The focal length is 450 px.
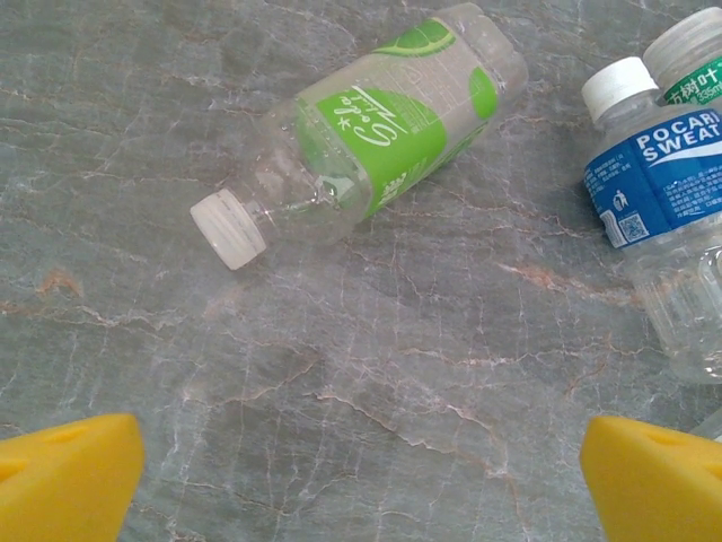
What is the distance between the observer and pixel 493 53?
7.71 inches

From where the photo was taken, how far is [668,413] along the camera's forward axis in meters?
0.231

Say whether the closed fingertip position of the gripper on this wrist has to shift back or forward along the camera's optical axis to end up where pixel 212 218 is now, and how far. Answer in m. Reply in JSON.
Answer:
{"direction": "forward", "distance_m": 0.084}

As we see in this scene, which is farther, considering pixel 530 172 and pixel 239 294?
pixel 530 172

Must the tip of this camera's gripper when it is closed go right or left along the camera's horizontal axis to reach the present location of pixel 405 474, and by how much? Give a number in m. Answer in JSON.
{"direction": "right", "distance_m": 0.022}

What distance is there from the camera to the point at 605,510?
0.284 feet

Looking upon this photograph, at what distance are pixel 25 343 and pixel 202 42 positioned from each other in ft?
0.579

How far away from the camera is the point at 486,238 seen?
0.238m

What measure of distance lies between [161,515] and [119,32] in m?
0.243

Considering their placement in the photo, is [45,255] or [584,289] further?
[584,289]

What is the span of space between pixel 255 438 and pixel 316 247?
0.095 meters

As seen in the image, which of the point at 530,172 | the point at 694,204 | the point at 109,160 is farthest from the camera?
the point at 530,172

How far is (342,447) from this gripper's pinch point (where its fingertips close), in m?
0.122

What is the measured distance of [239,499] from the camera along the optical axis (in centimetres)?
19.6

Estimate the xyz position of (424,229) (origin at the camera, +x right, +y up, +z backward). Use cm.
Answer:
(3.7, 2.2, -23.5)

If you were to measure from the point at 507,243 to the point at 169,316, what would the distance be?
0.176 meters

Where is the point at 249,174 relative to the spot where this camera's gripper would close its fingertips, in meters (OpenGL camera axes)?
(-0.044, 0.074, -0.085)

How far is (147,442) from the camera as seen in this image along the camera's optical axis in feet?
0.642

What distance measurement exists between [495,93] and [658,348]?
0.163 meters

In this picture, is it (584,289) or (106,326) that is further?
(584,289)

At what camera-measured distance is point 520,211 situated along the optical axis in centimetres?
24.4

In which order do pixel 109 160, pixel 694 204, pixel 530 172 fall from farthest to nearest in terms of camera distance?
pixel 530 172
pixel 109 160
pixel 694 204

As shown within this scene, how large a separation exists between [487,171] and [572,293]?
3.18 inches

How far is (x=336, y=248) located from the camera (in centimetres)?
22.6

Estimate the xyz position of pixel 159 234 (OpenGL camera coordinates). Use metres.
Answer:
(-0.096, 0.018, -0.216)

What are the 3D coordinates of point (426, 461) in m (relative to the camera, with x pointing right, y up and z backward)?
(0.034, -0.090, -0.210)

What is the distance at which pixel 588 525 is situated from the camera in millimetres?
213
